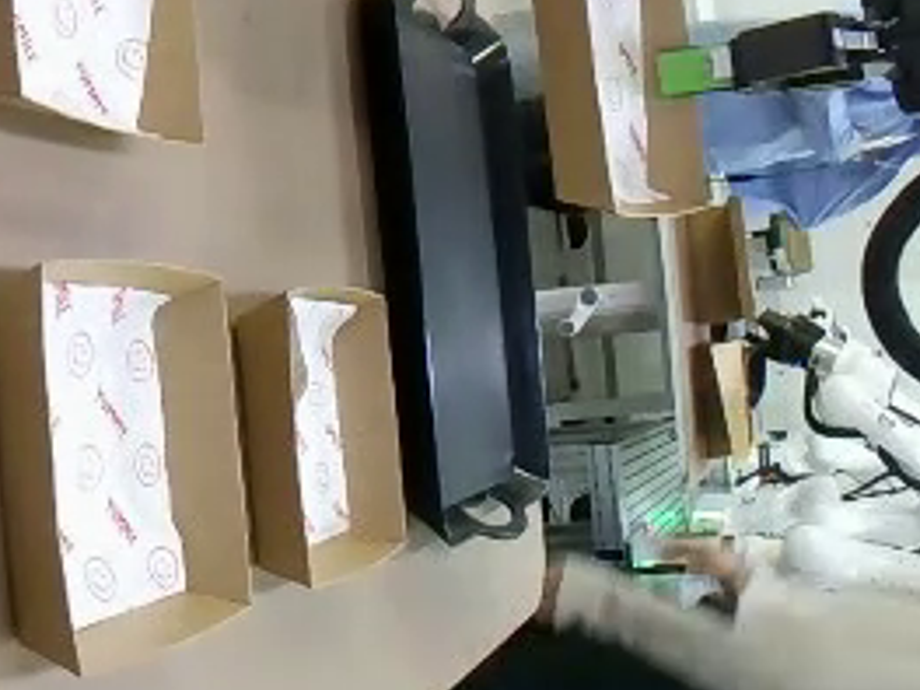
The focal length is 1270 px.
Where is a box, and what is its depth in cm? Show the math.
Position in the image: (190, 323)
Opposite edges: (101, 260), (138, 658)
Apparent size = sqrt((138 - 101)^2 + (658 - 260)^2) = 400 px
Actual size ≈ 15.7 cm
Distance = focal length * actual size / apparent size = 1270 * 15.7 / 400 = 49.8 cm
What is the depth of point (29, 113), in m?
0.474
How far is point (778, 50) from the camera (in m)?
0.585
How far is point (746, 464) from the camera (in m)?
2.879
